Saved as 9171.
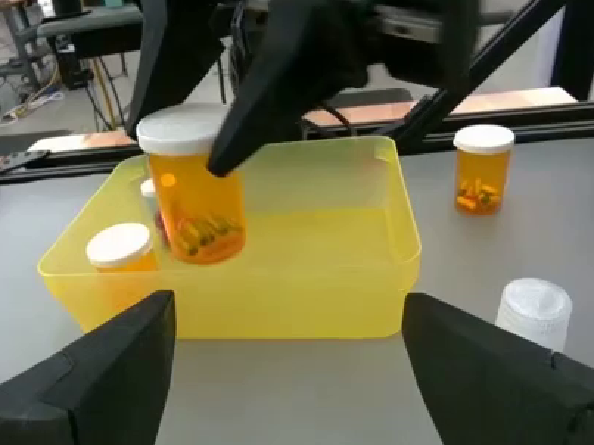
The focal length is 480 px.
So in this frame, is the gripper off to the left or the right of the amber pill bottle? right
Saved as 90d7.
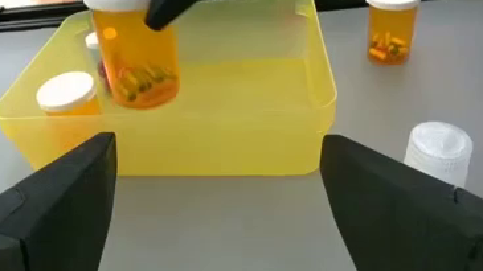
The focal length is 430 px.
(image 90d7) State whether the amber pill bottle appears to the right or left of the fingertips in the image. left
